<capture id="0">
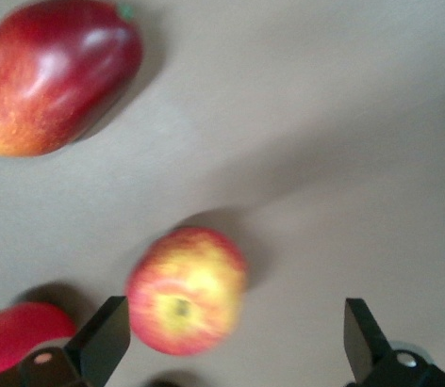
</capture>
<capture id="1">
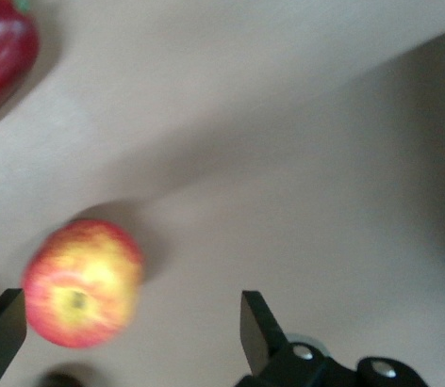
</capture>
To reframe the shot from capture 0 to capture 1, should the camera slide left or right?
Right
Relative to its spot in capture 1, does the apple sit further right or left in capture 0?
Right
